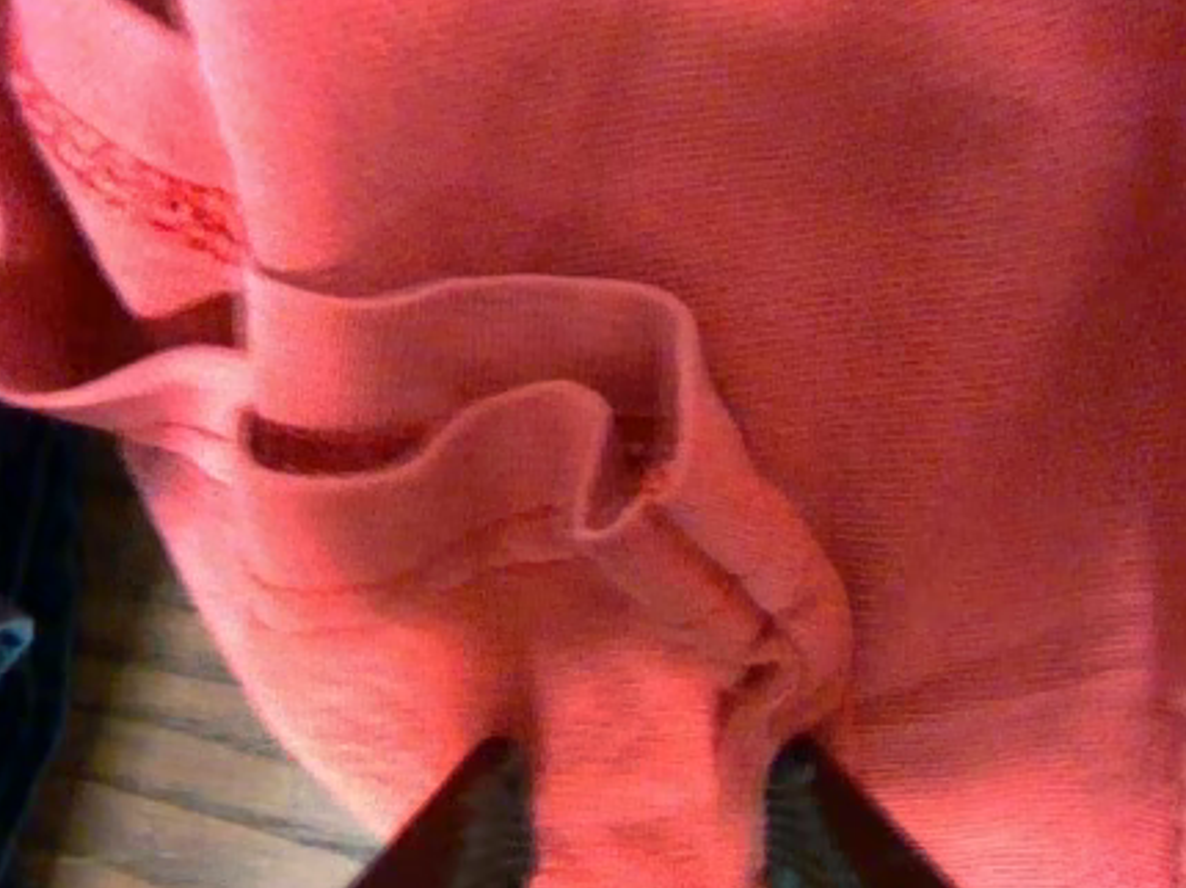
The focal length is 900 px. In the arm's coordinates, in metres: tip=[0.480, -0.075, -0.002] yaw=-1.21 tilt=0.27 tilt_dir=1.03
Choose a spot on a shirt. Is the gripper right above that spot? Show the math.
Shirt: pixel (917, 326)
Spot straight below the gripper: (639, 779)
Offset right in the image: about 0.025 m
Offset up in the image: about 0.048 m
Image right, in the arm's axes = (cos(yaw), sin(yaw)) = (cos(-1.21), sin(-1.21)) = (0.353, -0.936)
Image up, in the arm's axes = (-sin(yaw), cos(yaw)) = (0.936, 0.353)
Move = offset right * image right + offset up * image up = 0.025 * (0.353, -0.936) + 0.048 * (0.936, 0.353) = (0.054, -0.006) m
Goal = tip + move = (0.480, -0.075) + (0.054, -0.006) = (0.534, -0.081) m
Distance to move = sqrt(0.054^2 + (-0.006)^2) = 0.054 m
Lined up (within 0.02 m)? 0.054 >= 0.02, so no
